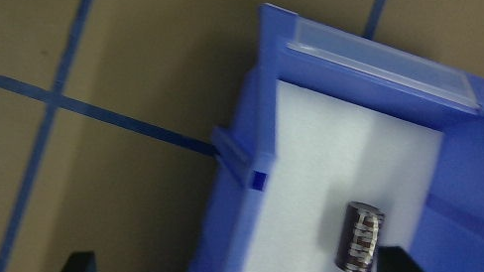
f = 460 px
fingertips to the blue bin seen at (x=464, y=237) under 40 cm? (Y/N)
Y
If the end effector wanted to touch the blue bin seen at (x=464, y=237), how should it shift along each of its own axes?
right by 19.1 cm / down by 7.3 cm / forward by 18.4 cm
